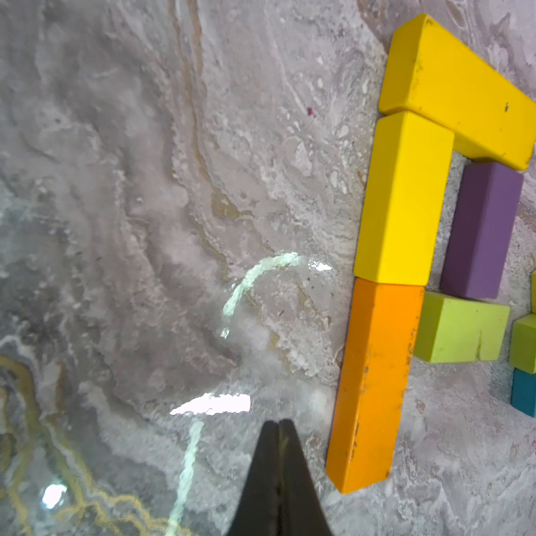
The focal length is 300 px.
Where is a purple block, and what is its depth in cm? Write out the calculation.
Location: (492, 183)
Edge pixels: (452, 224), (510, 236)
Apparent size = sqrt((510 - 452)^2 + (236 - 224)^2) = 59 px
Physical size ≈ 3.0 cm
Depth = focal length * physical size / apparent size = 300 * 3.0 / 59 = 15.3 cm
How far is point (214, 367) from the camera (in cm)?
10.7
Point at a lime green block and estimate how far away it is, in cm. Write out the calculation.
Location: (462, 326)
Edge pixels: (456, 362), (467, 300)
Apparent size = sqrt((467 - 456)^2 + (362 - 300)^2) = 63 px
Physical size ≈ 2.9 cm
Depth = focal length * physical size / apparent size = 300 * 2.9 / 63 = 13.8 cm
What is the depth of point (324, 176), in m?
0.12
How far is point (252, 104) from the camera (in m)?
0.10
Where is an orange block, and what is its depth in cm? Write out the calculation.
Location: (387, 306)
Edge pixels: (357, 489), (390, 284)
Apparent size = sqrt((390 - 357)^2 + (489 - 284)^2) = 208 px
Physical size ≈ 8.6 cm
Depth = focal length * physical size / apparent size = 300 * 8.6 / 208 = 12.4 cm
